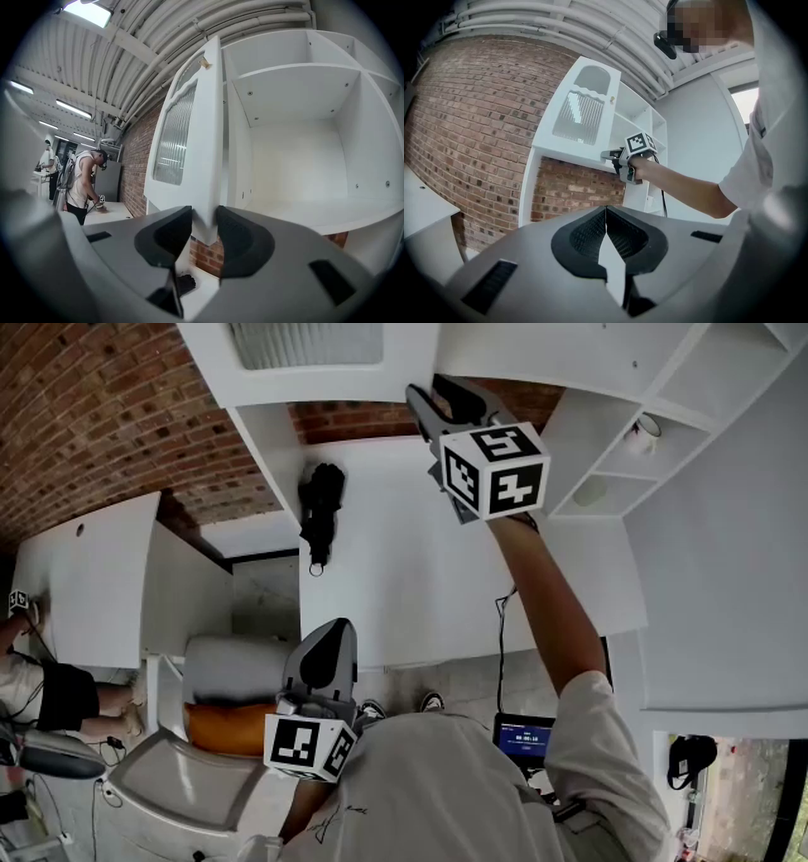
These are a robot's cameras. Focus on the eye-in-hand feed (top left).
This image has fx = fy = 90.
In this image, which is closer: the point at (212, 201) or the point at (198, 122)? The point at (212, 201)
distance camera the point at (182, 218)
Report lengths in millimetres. 86 millimetres
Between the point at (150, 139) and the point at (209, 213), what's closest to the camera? The point at (209, 213)
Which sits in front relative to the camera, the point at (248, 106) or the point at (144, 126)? The point at (248, 106)
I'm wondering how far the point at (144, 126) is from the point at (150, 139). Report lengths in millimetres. 550 millimetres
